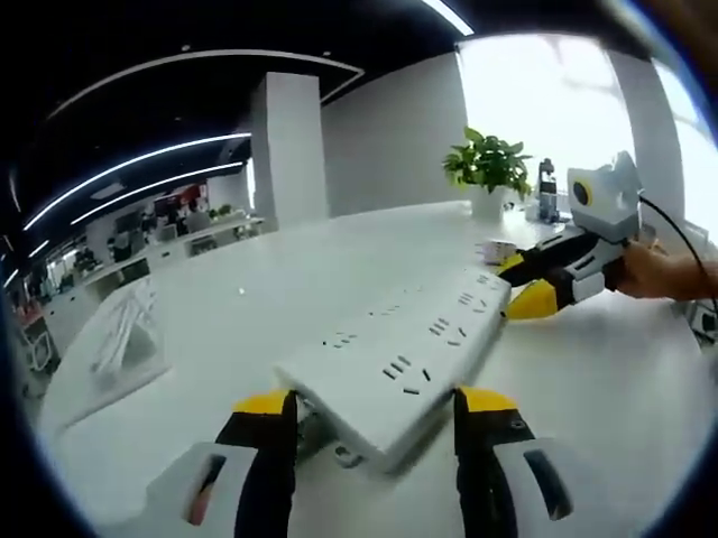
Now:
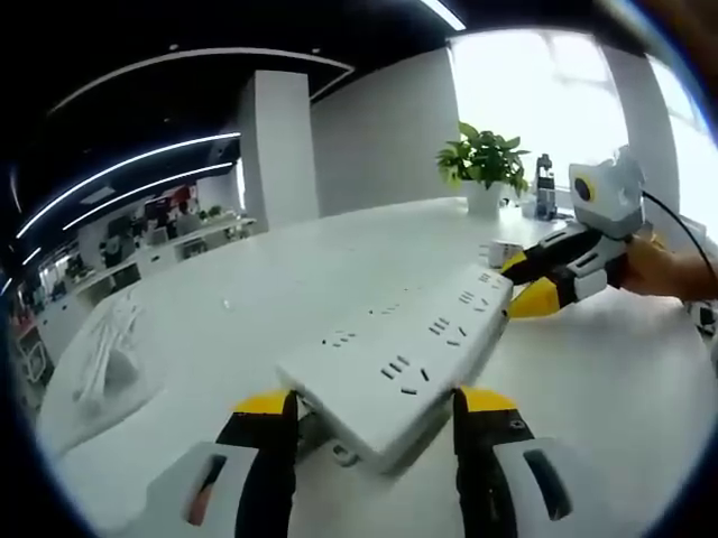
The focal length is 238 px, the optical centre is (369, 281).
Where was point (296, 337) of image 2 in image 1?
[305, 318]
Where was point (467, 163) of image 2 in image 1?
[472, 167]
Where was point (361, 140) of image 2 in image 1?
[371, 143]
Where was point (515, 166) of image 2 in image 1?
[518, 170]
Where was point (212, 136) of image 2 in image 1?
[222, 135]
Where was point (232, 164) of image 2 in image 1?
[243, 163]
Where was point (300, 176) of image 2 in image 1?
[309, 177]
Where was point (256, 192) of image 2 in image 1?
[266, 192]
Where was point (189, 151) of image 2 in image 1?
[199, 150]
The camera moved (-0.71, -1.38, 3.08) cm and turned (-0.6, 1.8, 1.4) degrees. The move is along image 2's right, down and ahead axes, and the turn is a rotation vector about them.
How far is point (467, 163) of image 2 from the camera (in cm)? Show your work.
Same point in image 1: (472, 167)
Lens distortion: too large to triangulate
Depth ~ 77.4 cm
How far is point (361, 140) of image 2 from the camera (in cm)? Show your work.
Same point in image 1: (371, 143)
Lens distortion: too large to triangulate
Depth ~ 280.8 cm
